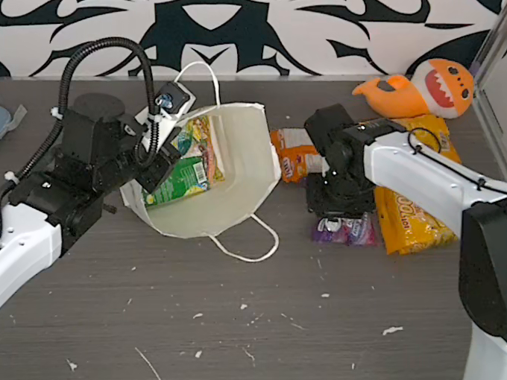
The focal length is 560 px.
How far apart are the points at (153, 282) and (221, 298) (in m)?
0.12
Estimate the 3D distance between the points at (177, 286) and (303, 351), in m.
0.22
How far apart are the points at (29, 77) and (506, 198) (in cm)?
101.3
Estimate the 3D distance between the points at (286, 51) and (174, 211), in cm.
45.9
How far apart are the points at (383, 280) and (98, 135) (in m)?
0.59
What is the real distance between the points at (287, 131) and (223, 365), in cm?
46.3
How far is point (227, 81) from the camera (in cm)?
124.2
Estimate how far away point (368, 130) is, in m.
0.72
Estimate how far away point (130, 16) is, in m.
1.16
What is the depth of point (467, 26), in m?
1.18
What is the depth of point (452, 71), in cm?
112.2
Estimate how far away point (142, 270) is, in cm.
95.2
